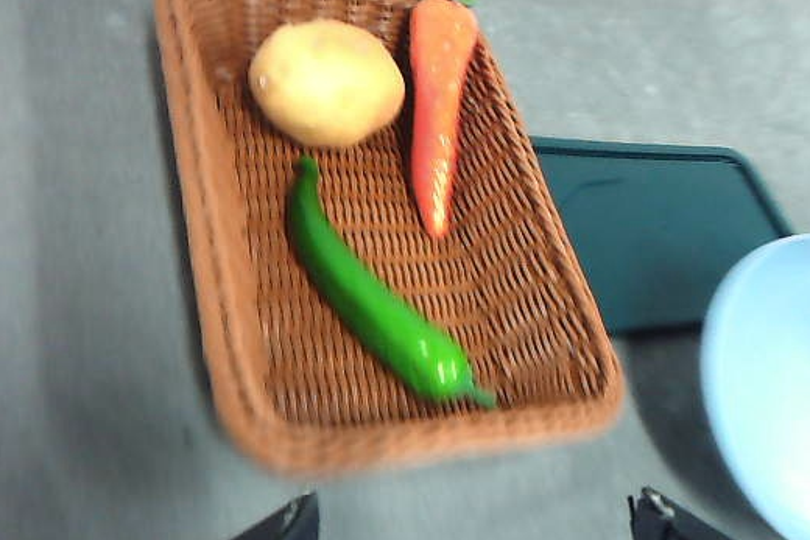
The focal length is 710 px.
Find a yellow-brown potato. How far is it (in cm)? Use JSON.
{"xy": [327, 83], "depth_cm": 36.9}
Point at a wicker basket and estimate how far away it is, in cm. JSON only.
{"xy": [204, 229], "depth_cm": 31.2}
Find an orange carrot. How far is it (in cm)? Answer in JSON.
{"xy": [441, 106], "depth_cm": 40.9}
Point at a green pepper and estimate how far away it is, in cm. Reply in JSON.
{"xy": [376, 293], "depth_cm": 35.3}
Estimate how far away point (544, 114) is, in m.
0.534
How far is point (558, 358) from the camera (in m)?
0.369
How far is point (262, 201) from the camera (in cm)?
38.7
